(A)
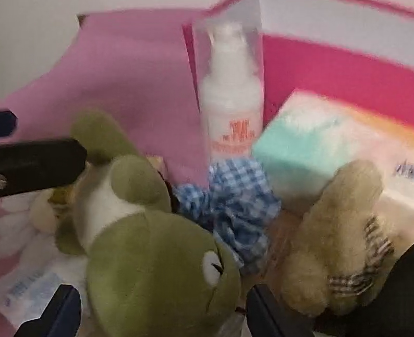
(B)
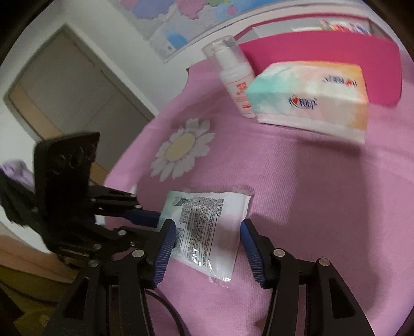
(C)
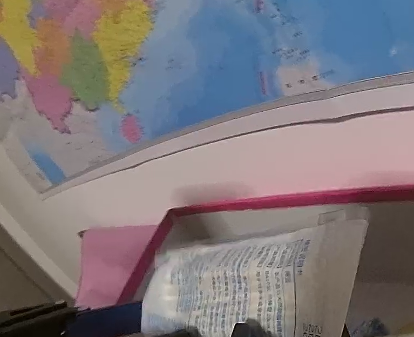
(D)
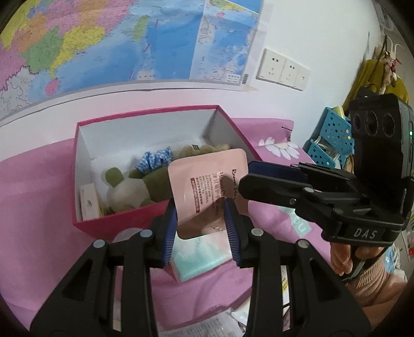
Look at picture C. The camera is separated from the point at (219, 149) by 26.8 centimeters.
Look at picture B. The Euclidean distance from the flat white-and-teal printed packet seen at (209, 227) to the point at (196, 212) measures 1.9 centimeters.
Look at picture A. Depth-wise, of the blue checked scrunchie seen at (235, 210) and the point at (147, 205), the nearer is the point at (147, 205).
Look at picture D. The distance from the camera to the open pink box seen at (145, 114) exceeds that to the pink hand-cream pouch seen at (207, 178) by 14.2 centimeters.
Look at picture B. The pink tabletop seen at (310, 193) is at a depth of 10.4 centimeters.
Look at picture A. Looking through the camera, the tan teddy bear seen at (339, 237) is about 14.2 centimeters away.
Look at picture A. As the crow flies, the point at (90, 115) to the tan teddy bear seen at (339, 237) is 13.2 centimeters.
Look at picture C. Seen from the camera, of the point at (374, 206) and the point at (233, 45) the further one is the point at (233, 45).
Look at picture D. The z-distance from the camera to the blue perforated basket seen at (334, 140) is 61.4 centimeters.
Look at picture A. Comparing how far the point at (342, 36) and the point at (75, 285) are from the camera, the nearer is the point at (75, 285).
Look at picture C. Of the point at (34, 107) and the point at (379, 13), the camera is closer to the point at (379, 13).
